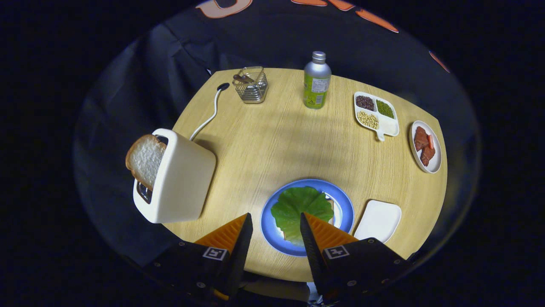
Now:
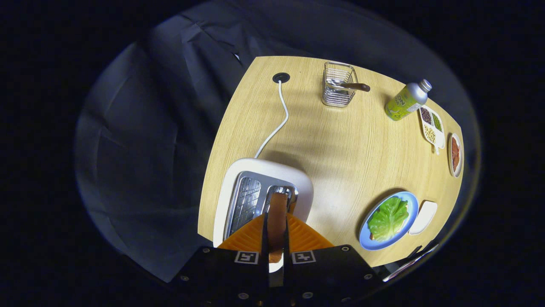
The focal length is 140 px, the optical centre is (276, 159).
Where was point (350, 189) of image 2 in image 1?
[251, 173]
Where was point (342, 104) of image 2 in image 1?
[256, 99]
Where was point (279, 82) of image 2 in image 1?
[219, 90]
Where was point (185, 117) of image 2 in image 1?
[160, 119]
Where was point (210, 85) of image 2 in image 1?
[184, 94]
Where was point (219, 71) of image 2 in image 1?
[193, 83]
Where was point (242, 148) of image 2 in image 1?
hidden
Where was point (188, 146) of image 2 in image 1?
hidden
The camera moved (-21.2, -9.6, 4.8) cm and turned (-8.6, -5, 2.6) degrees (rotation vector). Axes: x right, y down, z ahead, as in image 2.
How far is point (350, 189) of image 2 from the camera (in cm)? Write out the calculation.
Match in image 1: (251, 173)
Lens distortion: too large to triangulate
Estimated depth: about 30.1 cm
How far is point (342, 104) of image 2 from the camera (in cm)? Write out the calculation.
Match in image 1: (256, 99)
Lens distortion: too large to triangulate
Estimated depth: about 30.8 cm
